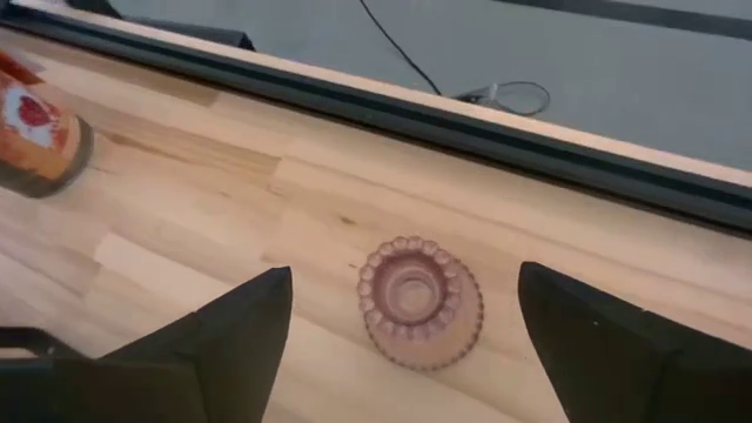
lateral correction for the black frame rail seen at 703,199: Right 6.7 inches
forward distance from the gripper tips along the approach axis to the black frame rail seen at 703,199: 4.0 inches
